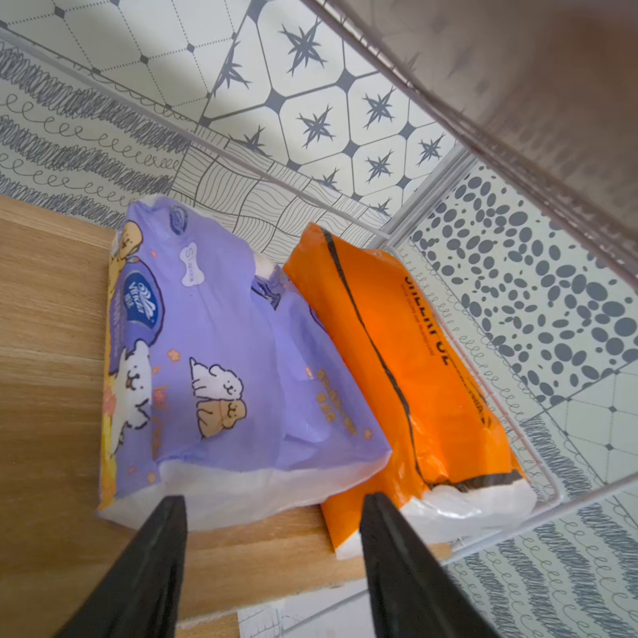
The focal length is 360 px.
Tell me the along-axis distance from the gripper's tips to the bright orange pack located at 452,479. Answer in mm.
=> Still 33 millimetres.
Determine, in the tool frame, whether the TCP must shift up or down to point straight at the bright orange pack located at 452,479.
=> Shift down.
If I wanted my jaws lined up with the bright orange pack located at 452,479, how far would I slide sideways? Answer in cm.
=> Looks like 6.9 centimetres to the right.
